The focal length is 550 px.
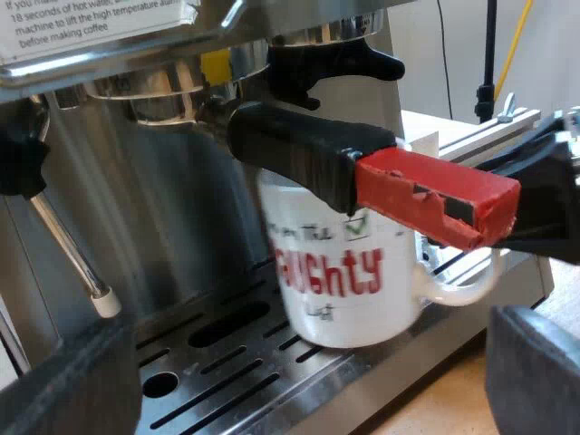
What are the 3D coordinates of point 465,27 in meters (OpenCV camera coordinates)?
(0.450, -0.546, 1.486)

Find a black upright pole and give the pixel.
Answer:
(489, 45)

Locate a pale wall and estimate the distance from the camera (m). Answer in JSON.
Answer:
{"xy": [453, 54], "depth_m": 1.542}

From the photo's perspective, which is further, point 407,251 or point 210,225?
point 210,225

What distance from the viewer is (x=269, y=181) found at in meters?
0.270

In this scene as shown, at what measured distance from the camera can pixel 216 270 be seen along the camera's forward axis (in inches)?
14.88

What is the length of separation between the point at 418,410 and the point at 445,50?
1405mm

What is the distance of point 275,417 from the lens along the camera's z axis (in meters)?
0.274

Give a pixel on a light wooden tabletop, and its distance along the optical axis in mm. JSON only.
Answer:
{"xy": [435, 403], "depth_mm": 332}

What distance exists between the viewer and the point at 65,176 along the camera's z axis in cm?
29.4

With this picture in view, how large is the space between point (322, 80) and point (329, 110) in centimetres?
2.2

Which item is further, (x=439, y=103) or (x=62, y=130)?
(x=439, y=103)

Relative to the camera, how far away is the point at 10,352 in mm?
345

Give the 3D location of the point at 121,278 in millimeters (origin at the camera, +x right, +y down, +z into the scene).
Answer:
(-105, 28, 330)

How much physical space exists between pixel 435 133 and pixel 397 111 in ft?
0.357

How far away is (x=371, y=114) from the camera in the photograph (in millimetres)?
418

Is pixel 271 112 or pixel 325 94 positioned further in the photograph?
pixel 325 94

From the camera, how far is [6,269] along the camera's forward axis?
0.953 ft

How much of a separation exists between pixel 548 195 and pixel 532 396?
5.85 inches

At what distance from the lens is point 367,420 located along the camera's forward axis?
1.066 ft
